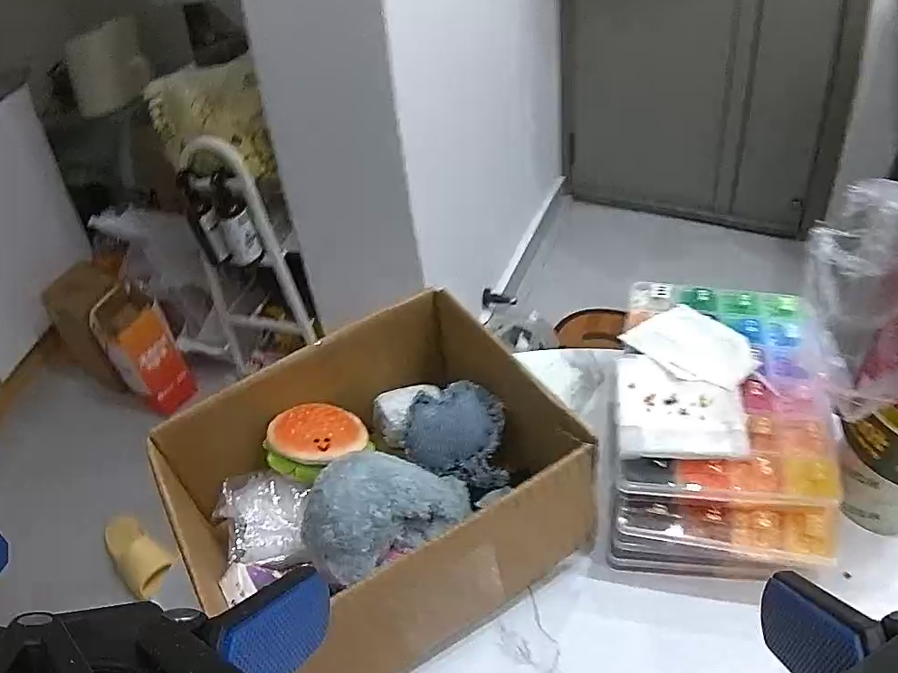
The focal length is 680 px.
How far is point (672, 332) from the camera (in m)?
0.44
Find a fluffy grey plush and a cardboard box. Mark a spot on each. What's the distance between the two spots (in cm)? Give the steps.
Fluffy grey plush: pixel (370, 507), depth ~ 31.9 cm
Cardboard box: pixel (431, 596), depth ~ 31.3 cm
Offset across the image ~ 5.2 cm
Depth offset = 31.9 - 31.3 = 0.6 cm
Total distance = sqrt(offset across the image**2 + depth offset**2) = sqrt(5.2**2 + 0.6**2) = 5.2 cm
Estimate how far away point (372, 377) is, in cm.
42.1
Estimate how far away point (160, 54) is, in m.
1.65
